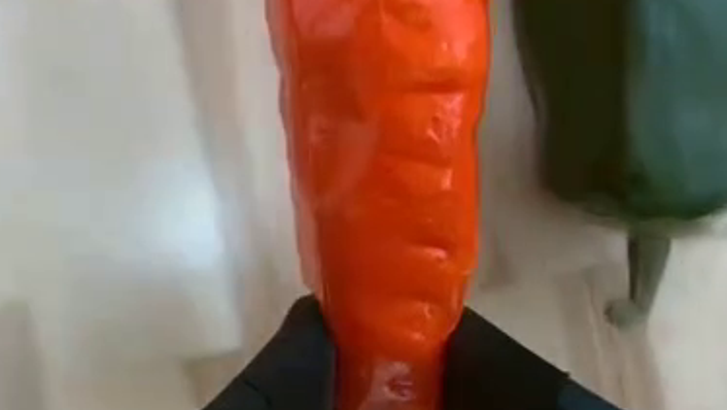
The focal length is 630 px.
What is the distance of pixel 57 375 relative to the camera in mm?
133

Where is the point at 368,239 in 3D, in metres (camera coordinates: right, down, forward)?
(0.001, 0.005, 0.085)

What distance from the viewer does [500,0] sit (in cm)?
14.4

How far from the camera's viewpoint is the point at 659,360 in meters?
0.142

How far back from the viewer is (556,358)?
14.1 cm

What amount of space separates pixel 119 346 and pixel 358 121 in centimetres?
8.6

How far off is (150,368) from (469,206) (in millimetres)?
86

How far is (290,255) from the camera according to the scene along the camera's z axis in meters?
0.138

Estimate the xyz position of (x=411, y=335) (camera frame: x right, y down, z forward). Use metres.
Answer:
(0.007, 0.018, 0.087)

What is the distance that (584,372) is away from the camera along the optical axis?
0.462 feet

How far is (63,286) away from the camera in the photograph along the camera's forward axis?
0.442 feet

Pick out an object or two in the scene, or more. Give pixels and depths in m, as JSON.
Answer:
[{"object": "carrot", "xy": [383, 133], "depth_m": 0.081}]

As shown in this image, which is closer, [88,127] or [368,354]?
[368,354]

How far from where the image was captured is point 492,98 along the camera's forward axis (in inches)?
5.65

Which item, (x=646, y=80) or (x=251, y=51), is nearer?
(x=646, y=80)

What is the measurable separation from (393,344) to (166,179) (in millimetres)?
74

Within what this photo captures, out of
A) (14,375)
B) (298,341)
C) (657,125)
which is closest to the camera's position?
(298,341)

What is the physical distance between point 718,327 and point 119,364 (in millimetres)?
133
